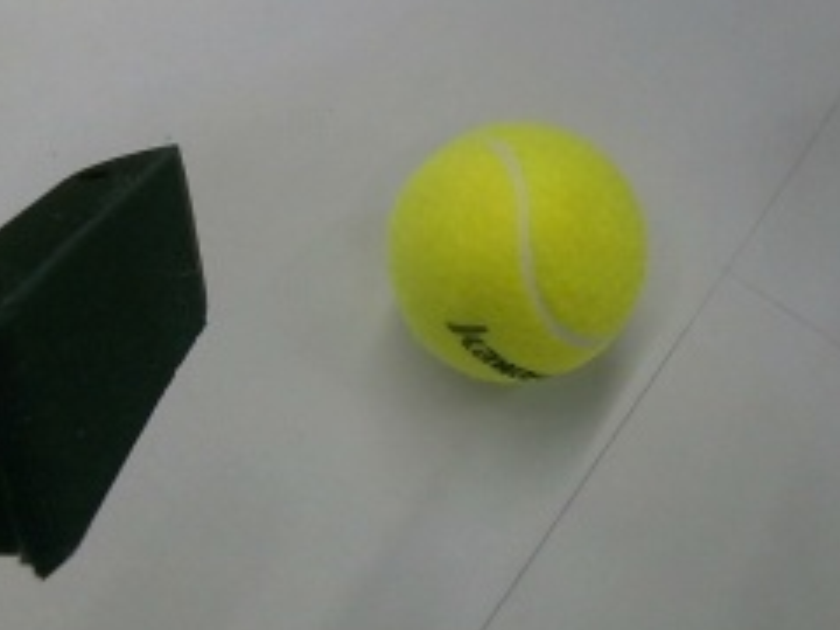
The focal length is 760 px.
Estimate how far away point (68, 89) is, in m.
0.250
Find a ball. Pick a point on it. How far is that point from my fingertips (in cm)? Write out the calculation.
Where the fingertips would meet: pixel (527, 216), depth ≈ 10.8 cm
Ball: pixel (516, 250), depth ≈ 16.8 cm
Forward = object depth - fingertip depth = 16.8 - 10.8 = 6.0 cm
Right of the fingertips ≈ 0.0 cm
Down from the fingertips ≈ 0.5 cm
Straight-line distance = sqrt(forward^2 + right^2 + down^2) = sqrt(6.0^2 + 0.0^2 + 0.5^2) = 6.0 cm
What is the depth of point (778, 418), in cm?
21.9
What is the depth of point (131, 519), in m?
0.182
